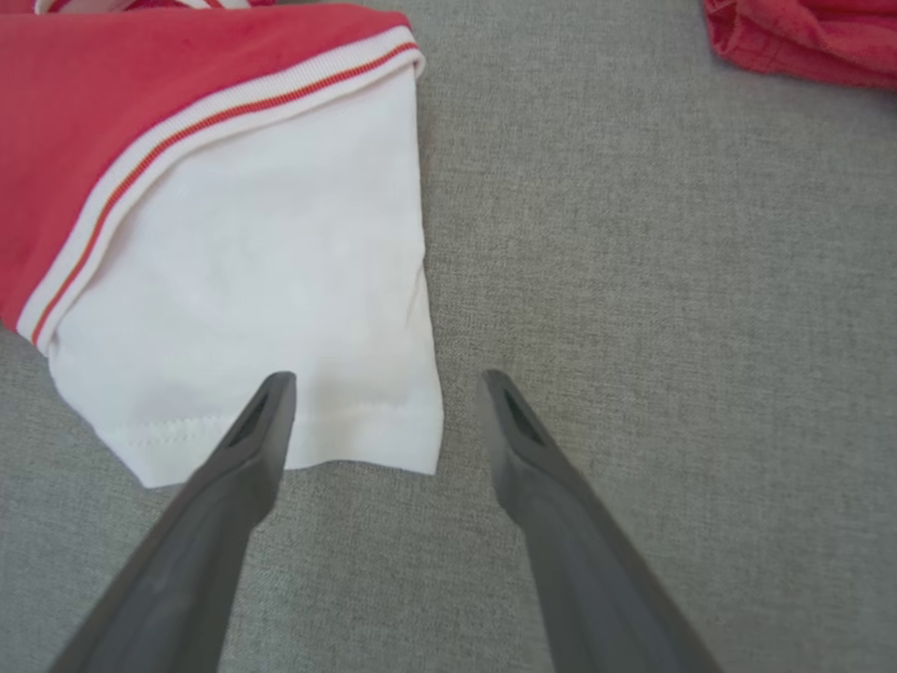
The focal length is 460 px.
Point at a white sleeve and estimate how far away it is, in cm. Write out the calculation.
Pixel: (252, 281)
Opposite edges: (78, 298), (424, 269)
Apparent size = sqrt((424 - 78)**2 + (298 - 269)**2) = 347 px
Physical size ~ 10.5 cm
Depth = focal length * physical size / apparent size = 460 * 10.5 / 347 = 13.9 cm
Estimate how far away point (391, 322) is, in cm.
13.2
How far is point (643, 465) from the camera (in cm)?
12.0
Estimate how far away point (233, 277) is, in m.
0.134
